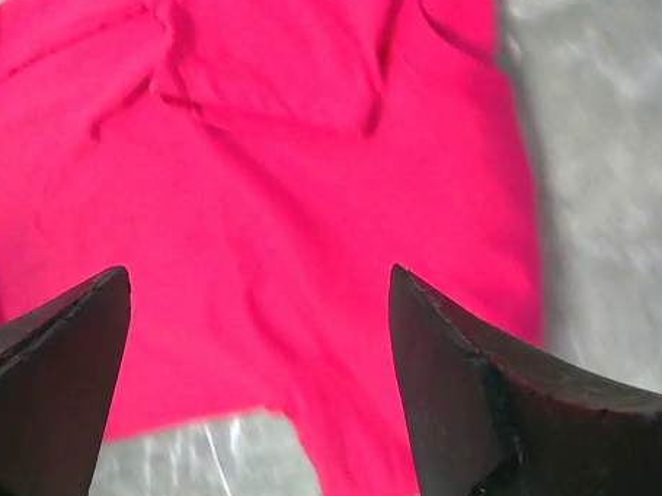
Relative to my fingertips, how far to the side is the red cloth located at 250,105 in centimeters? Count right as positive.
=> -1.1
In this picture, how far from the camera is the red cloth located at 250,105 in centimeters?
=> 33.2
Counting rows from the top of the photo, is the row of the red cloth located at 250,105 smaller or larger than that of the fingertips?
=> smaller
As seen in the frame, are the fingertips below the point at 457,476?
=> no
